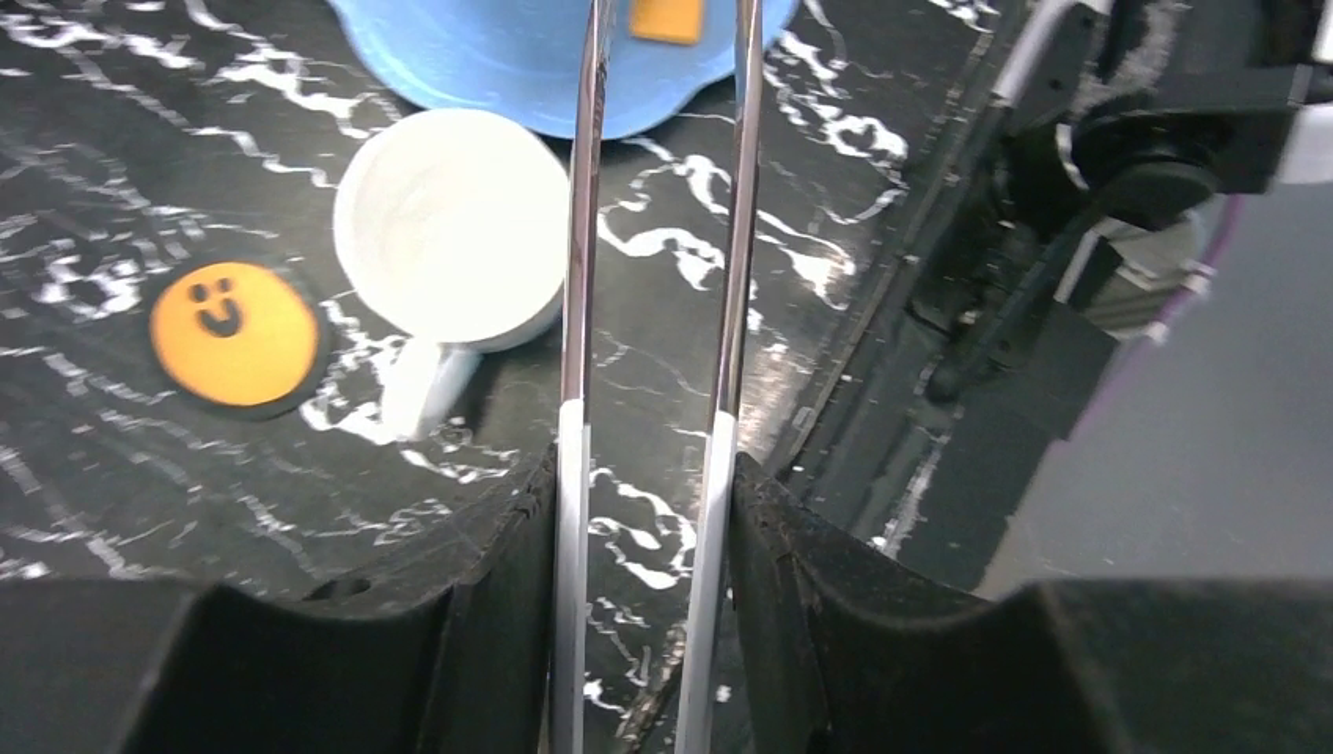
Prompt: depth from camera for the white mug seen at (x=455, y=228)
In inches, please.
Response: 11.4 inches from the camera.

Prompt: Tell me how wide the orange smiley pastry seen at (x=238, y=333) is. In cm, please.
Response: 7.7 centimetres wide.

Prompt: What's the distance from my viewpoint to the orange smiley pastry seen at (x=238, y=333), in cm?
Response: Maybe 32.5 centimetres.

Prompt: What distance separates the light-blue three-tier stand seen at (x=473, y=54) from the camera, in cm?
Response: Approximately 33.8 centimetres.

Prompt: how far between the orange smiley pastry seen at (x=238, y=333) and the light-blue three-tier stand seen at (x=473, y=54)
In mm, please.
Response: Looks like 179 millimetres.

